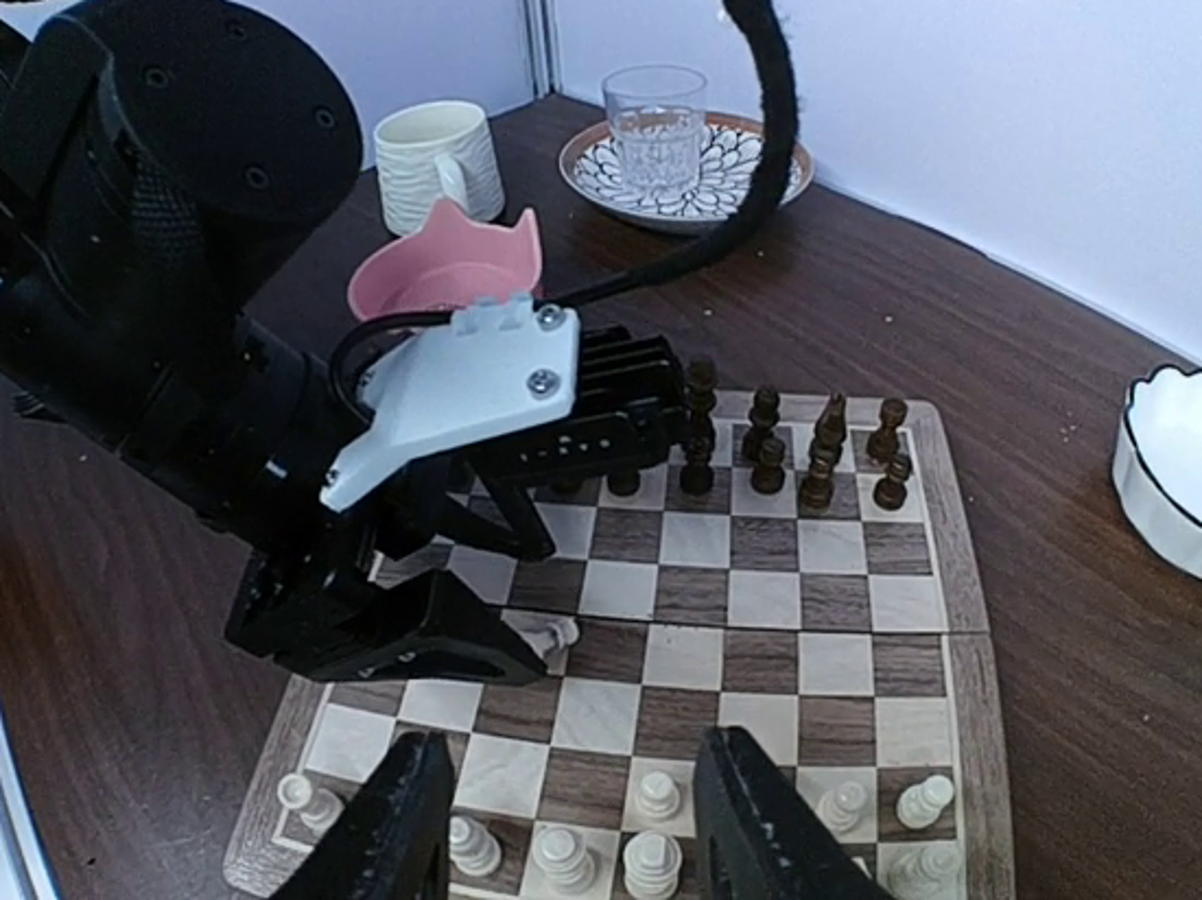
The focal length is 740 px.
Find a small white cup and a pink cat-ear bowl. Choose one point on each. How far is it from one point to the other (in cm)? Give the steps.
Small white cup: at (435, 156), depth ≈ 52.6 cm
Pink cat-ear bowl: at (451, 265), depth ≈ 52.7 cm
Gap in the image plane ≈ 8.3 cm
Depth gap = 52.7 - 52.6 = 0.1 cm
Distance = √(gap in the image plane² + depth gap²) = √(8.3² + 0.1²) = 8.3 cm
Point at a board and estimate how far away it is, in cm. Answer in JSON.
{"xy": [825, 632], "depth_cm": 27.6}
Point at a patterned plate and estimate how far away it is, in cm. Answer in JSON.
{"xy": [733, 140], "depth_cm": 63.5}
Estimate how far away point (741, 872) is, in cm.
7.4
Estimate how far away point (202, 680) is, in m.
0.302
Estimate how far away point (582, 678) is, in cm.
27.3
